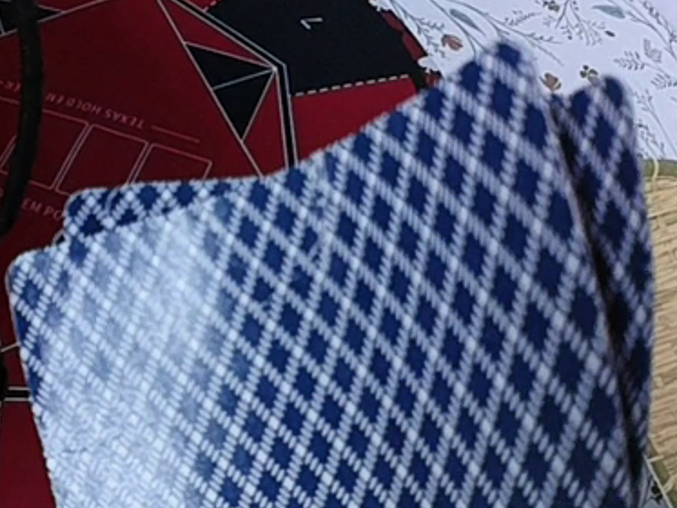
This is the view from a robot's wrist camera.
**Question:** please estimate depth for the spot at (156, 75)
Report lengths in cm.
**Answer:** 33.9

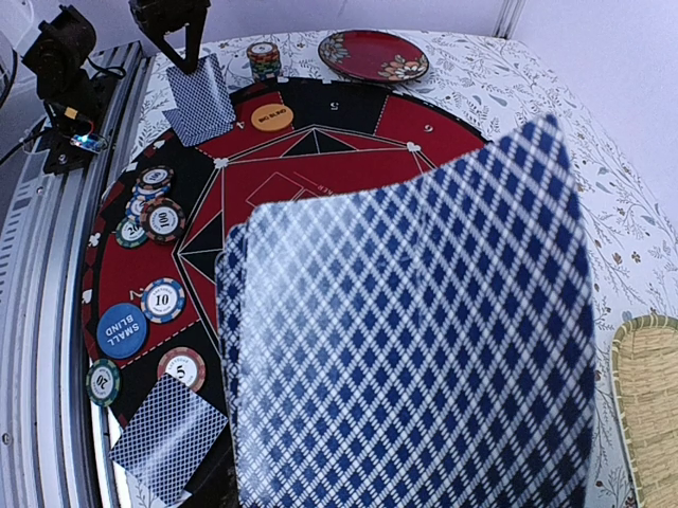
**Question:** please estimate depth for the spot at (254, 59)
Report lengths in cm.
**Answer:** 39.4

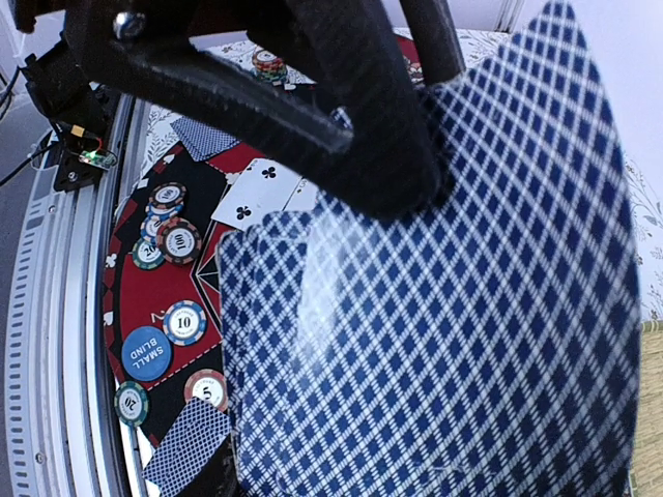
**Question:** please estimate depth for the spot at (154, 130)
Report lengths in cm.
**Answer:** 38.6

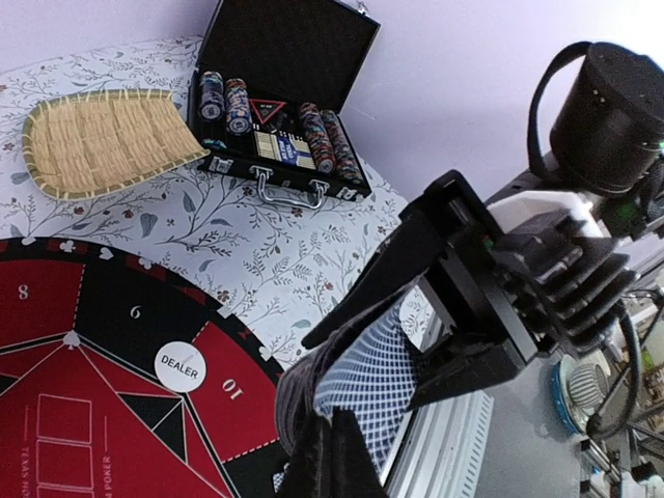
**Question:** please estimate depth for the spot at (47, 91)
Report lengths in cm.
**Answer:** 34.4

